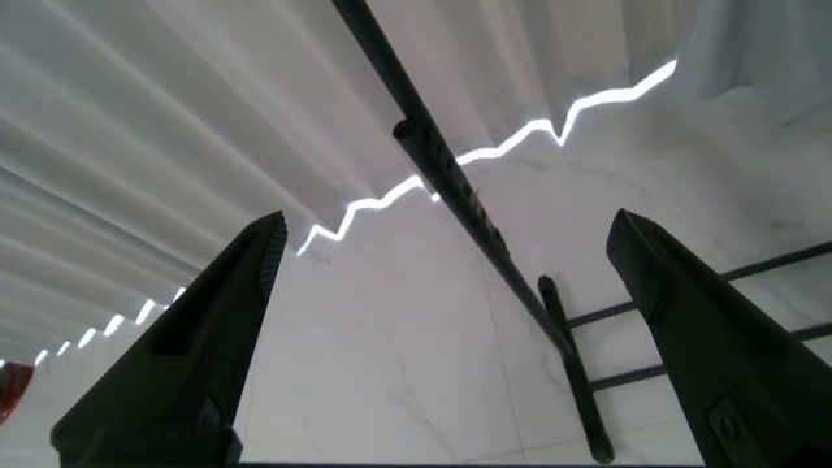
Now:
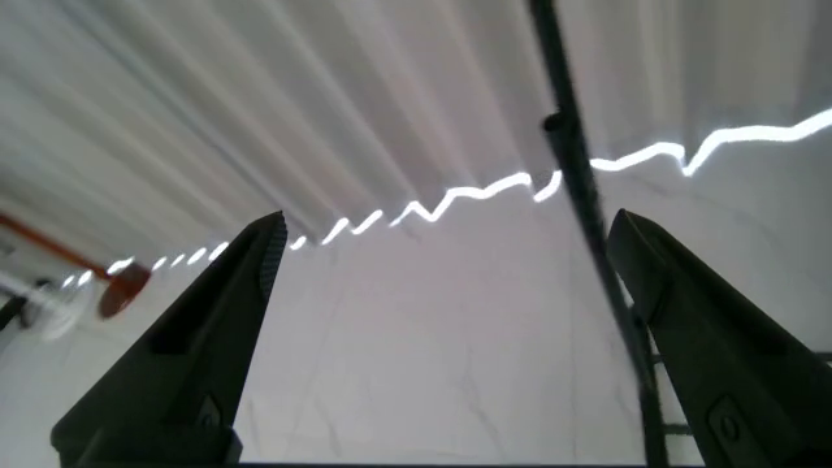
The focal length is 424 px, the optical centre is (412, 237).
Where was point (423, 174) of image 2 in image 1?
[318, 196]
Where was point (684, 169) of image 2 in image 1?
[558, 141]
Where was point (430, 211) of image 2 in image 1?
[334, 230]
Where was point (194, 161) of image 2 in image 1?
[54, 235]
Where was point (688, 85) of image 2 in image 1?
[541, 65]
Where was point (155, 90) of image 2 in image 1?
out of view
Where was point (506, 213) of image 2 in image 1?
[408, 217]
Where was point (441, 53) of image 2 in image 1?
[304, 72]
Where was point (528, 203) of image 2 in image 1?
[427, 205]
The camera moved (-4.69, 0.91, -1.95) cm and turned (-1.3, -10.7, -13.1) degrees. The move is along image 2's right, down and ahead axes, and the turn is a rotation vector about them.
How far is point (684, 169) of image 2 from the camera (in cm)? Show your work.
Same point in image 1: (558, 141)
Lens distortion: small
Without the rotation = (558, 141) rotated by (1.3, 10.7, 13.1) degrees = (676, 170)
Shift in x = 676 − 684 = -8 px, too small to triangulate
Depth ≈ 117.6 cm
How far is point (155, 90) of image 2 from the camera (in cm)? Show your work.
Same point in image 1: out of view, so can't triangulate
Depth ≈ 128.8 cm
